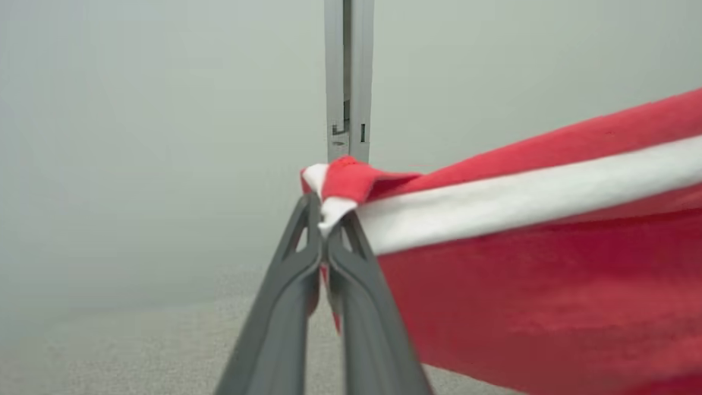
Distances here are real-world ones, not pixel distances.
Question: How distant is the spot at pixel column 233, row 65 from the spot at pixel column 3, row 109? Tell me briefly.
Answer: I get 34.6 cm.

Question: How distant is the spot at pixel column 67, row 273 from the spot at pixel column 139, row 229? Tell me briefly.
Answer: I get 14.7 cm.

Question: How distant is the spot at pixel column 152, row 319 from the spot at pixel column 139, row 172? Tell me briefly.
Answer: I get 27.4 cm.

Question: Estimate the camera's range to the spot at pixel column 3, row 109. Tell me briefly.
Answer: About 47.6 cm.

